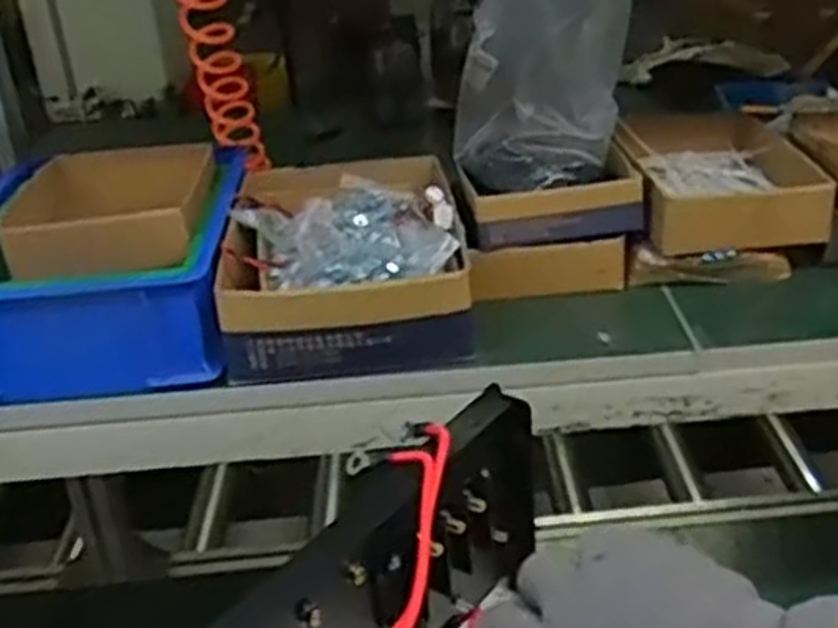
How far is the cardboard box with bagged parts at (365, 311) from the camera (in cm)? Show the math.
Edge pixels: (214, 280), (471, 278)
Physical span ~ 20.3 cm
Apparent span = sqrt((471 - 214)**2 + (280 - 278)**2) = 257 px
Focal length ~ 1030 px
Depth = focal length * physical span / apparent span = 1030 * 20.3 / 257 = 81.4 cm
